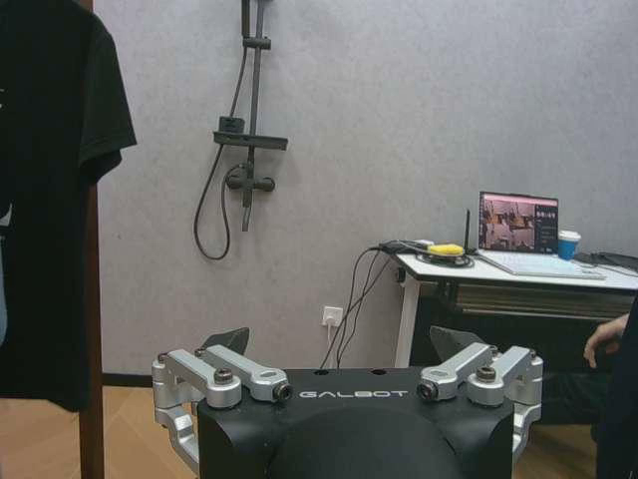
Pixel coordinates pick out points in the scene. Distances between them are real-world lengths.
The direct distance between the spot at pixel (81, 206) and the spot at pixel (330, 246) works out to 4 feet.
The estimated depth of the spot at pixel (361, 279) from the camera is 6 feet.
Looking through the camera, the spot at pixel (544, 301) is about 4 feet away.
